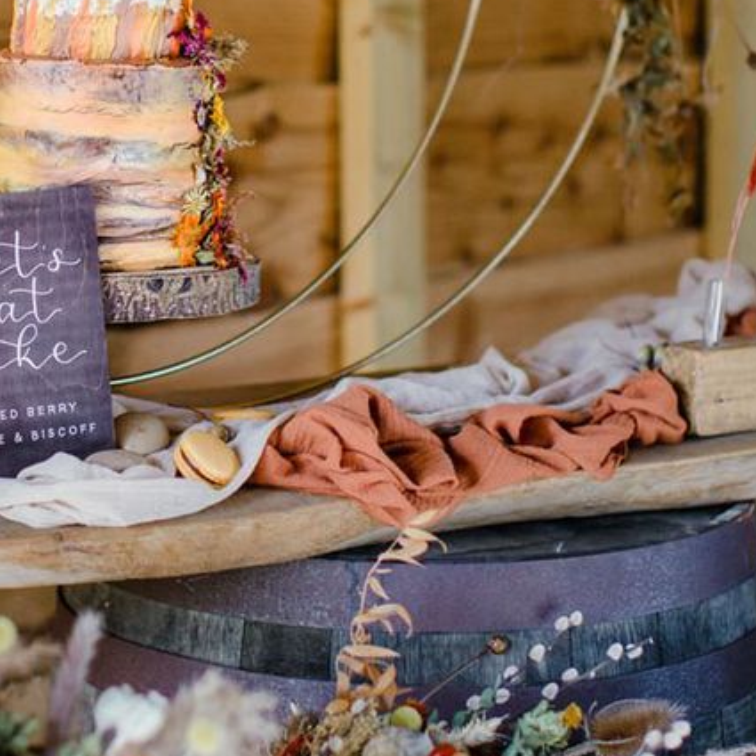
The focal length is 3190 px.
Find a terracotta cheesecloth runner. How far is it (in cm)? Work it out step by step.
Location: (459, 458)
Opposite edges: (257, 468), (683, 422)
Apparent span = sqrt((683 - 257)**2 + (468 - 422)**2) = 428 px
True span ~ 34.8 cm
Depth = focal length * true span / apparent span = 3190 * 34.8 / 428 = 259.4 cm
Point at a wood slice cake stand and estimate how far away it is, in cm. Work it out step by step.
Location: (178, 294)
Opposite edges: (104, 301), (258, 285)
Apparent span = sqrt((258 - 104)**2 + (301 - 285)**2) = 155 px
True span ~ 12.4 cm
Depth = focal length * true span / apparent span = 3190 * 12.4 / 155 = 255.2 cm
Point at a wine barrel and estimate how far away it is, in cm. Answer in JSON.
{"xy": [490, 600], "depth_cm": 251.7}
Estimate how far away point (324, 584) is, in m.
2.527
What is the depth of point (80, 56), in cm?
249.2
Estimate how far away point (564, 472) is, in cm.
260.1
